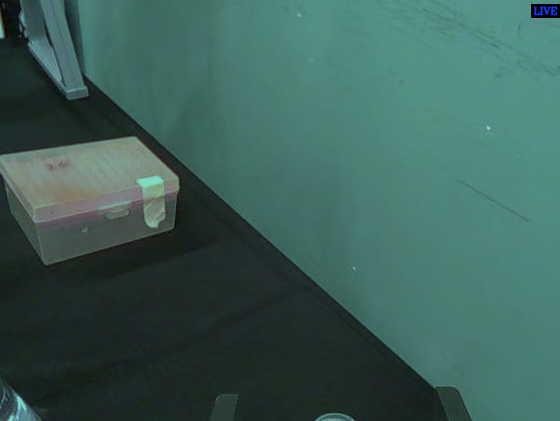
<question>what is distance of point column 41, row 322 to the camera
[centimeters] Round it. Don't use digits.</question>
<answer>thirty-four centimetres</answer>
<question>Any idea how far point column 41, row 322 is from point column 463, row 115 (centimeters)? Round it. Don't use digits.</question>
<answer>fifty-five centimetres</answer>
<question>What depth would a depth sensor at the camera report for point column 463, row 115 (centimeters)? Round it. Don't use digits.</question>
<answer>sixty-five centimetres</answer>
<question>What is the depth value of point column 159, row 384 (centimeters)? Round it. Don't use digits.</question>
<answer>thirty-two centimetres</answer>
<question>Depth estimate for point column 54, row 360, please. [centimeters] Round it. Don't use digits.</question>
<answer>thirty-two centimetres</answer>
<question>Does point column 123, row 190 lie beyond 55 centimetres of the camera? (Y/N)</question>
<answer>N</answer>
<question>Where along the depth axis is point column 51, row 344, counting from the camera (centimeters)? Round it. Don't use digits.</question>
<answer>thirty-three centimetres</answer>
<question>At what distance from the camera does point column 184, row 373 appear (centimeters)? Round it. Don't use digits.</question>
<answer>thirty-three centimetres</answer>
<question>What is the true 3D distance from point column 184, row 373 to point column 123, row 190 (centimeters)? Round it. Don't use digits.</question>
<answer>fifteen centimetres</answer>
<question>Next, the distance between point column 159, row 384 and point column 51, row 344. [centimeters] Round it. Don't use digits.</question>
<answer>eight centimetres</answer>
